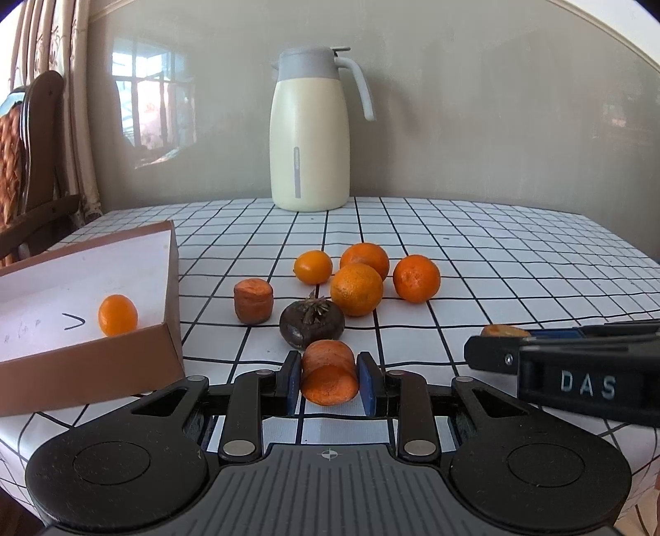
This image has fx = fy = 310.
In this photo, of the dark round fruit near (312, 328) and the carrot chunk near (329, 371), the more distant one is the dark round fruit.
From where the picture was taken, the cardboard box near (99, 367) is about 13.8 centimeters away.
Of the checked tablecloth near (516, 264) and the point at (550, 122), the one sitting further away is the point at (550, 122).
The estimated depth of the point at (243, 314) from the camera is 21.9 centimeters.
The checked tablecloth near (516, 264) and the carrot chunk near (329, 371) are 29.5 centimeters apart.
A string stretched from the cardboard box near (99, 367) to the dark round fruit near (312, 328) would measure 13.5 centimeters.
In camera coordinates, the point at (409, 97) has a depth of 49.5 centimeters.
